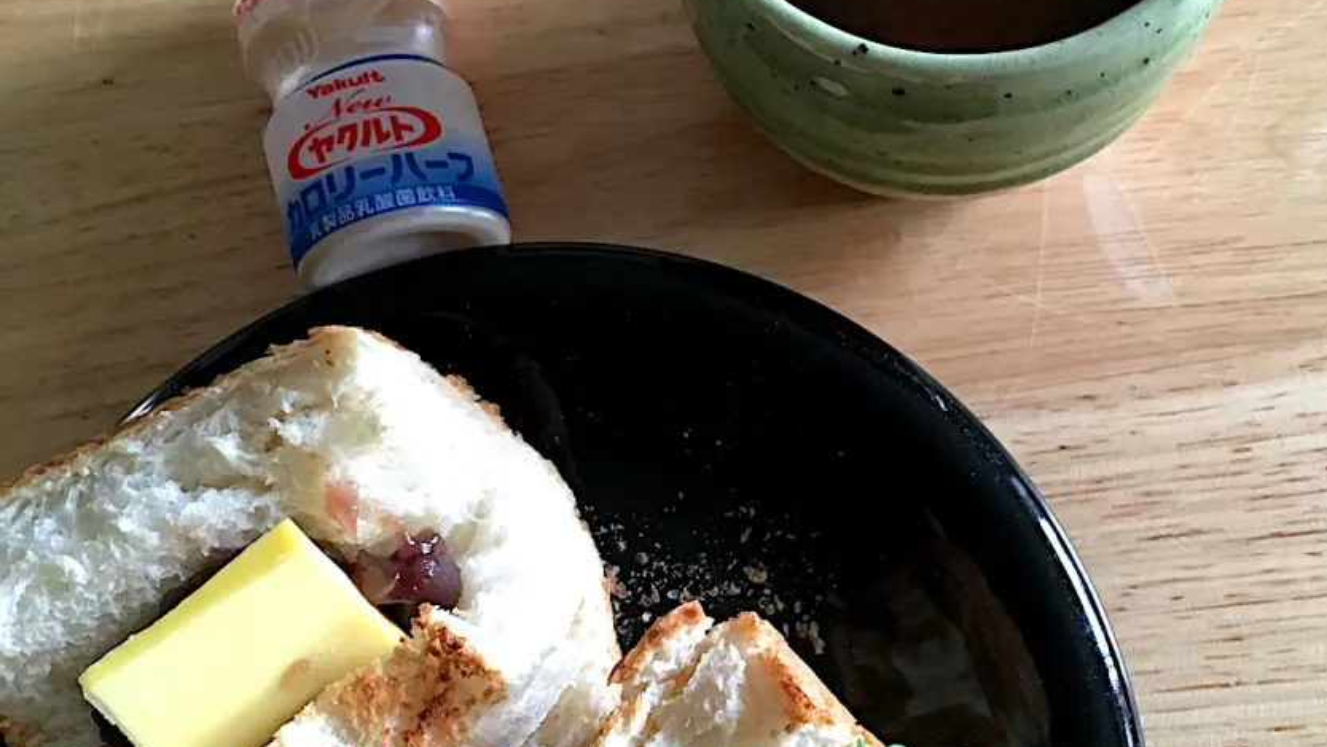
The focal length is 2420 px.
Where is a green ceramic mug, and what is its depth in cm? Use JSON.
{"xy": [1087, 67], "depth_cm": 36.7}
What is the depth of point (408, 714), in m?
0.38
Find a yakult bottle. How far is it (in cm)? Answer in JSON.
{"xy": [357, 85], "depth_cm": 42.7}
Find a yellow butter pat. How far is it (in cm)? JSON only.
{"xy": [239, 660], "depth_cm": 37.9}
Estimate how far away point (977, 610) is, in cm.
41.2
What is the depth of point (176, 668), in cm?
37.9
